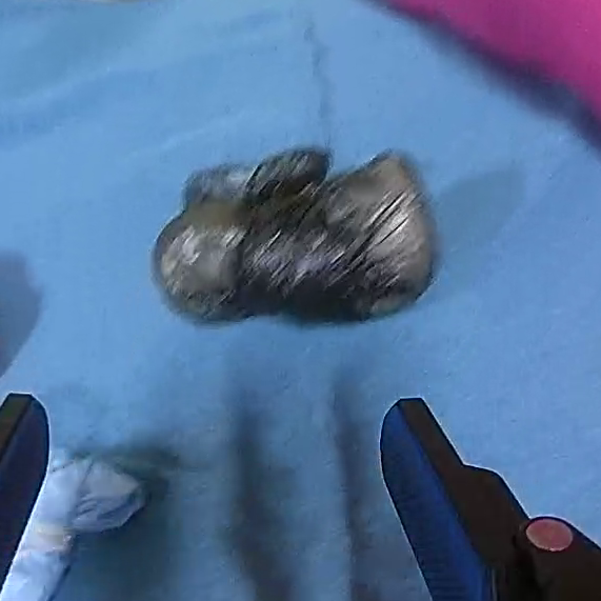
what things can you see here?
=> there's a dark crumpled bundle, a pale crumpled thing, a blue cloth, something bright pink in a corner and two gripper jaws.
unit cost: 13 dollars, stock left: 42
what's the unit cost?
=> the unit cost is 13 dollars.
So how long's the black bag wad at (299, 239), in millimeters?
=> I'd guess 110 mm.
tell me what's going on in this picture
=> a gripper with two dark jaws is over a blue cloth, with a blurry, shiny dark bundle lying in front of it.
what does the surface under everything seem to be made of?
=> it looks like some kind of fabric.
